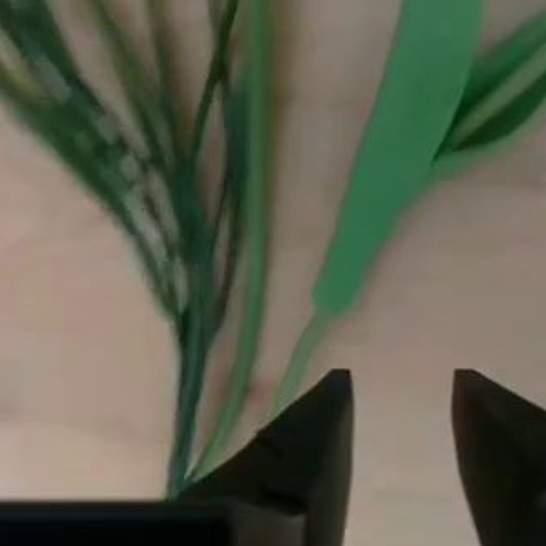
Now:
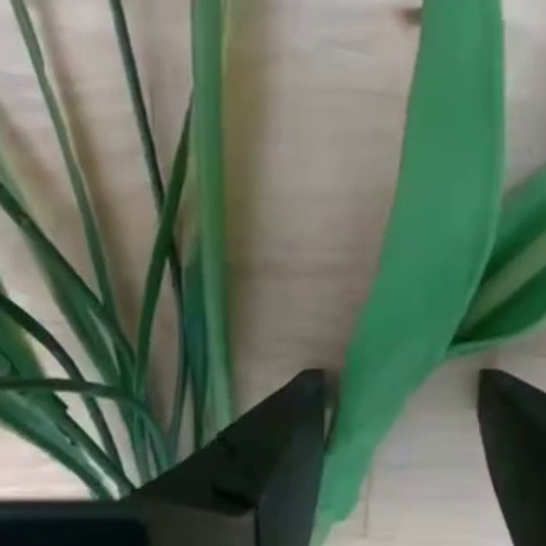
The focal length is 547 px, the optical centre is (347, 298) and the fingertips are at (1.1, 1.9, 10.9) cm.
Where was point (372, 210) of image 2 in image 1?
[381, 43]
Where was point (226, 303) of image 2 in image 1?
[266, 127]
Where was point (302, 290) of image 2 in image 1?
[328, 116]
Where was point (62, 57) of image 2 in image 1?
out of view
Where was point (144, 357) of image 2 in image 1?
[193, 163]
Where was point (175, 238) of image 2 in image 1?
[226, 63]
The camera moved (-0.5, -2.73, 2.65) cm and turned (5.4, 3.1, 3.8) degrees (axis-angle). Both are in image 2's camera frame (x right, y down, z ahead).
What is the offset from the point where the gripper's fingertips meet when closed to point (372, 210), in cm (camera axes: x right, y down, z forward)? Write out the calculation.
Same point in image 1: (381, 43)
Lens distortion: small
Without the rotation = (381, 43) rotated by (-5.4, -3.1, -3.8) degrees = (336, 103)
Parallax in y = 103 - 210 = -107 px
Pixels from centre = 103 - 298 = -195 px
Depth = (focal length · move down - pixels from centre · move ahead) / parallax = (547 · (-2.73) - (-195) · 2.65) / (-107) = (-1493.31 - (-516.75)) / (-107) = -976.56 / (-107) = 9.1 cm
Right of the camera = (x - centre x) · depth / focal length = (372 - 347) · 9.1 / 547 = 0.4 cm
Down from the camera = (y - centre y) · depth / focal length = (210 - 298) · 9.1 / 547 = -1.5 cm
Offset = (right, down, depth) - fingertips = (0.4, -1.5, 9.1) - (1.1, 1.9, 10.9) = (-0.7, -3.4, -1.8) cm
Would the fingertips close on that exact spot? no
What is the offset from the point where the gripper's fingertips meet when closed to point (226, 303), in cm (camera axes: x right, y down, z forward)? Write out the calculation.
Same point in image 1: (266, 127)
Lens distortion: small
Without the rotation = (266, 127) rotated by (-5.4, -3.1, -3.8) degrees = (228, 187)
Parallax in y = 187 - 303 = -116 px
Pixels from centre = 187 - 298 = -111 px
Depth = (focal length · move down - pixels from centre · move ahead) / parallax = (547 · (-2.73) - (-111) · 2.65) / (-116) = (-1493.31 - (-294.15)) / (-116) = -1199.16 / (-116) = 10.3 cm
Right of the camera = (x - centre x) · depth / focal length = (226 - 347) · 10.3 / 547 = -2.3 cm
Down from the camera = (y - centre y) · depth / focal length = (303 - 298) · 10.3 / 547 = 0.1 cm
Offset = (right, down, depth) - fingertips = (-2.3, 0.1, 10.3) - (1.1, 1.9, 10.9) = (-3.4, -1.8, -0.6) cm
Would the fingertips close on that exact spot? no
